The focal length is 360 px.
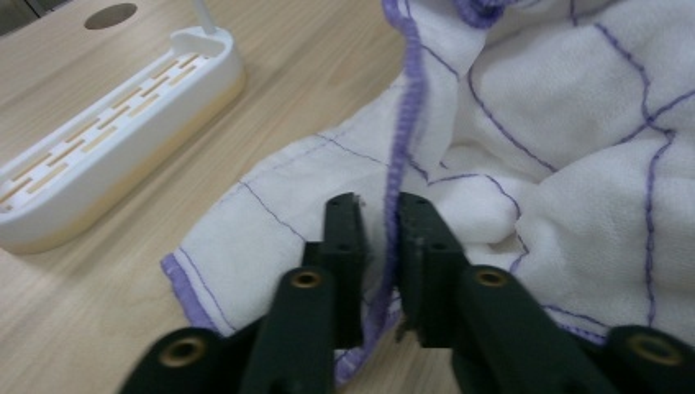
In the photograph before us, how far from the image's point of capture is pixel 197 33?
0.746 feet

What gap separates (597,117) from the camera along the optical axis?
0.326 ft

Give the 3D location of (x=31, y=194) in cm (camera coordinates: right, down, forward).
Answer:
(-15.9, -0.1, 17.8)

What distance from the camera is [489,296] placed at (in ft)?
0.20

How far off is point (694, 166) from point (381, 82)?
0.514 feet

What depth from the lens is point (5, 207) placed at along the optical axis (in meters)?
0.17

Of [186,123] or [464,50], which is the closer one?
[464,50]

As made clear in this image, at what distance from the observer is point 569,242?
93 mm

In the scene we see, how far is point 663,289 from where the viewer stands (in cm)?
8.3

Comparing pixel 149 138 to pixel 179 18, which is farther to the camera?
pixel 179 18

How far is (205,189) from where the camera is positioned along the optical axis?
180 mm

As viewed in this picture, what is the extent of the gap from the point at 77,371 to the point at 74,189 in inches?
3.11

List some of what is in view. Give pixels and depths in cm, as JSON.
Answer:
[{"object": "cloth", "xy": [525, 164], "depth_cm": 12.6}]

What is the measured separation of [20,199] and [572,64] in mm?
243

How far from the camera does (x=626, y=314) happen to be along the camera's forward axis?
86 mm

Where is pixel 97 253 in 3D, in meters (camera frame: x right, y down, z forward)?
(-0.117, 0.026, 0.165)

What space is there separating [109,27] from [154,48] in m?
0.08

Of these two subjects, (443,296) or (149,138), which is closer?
(443,296)
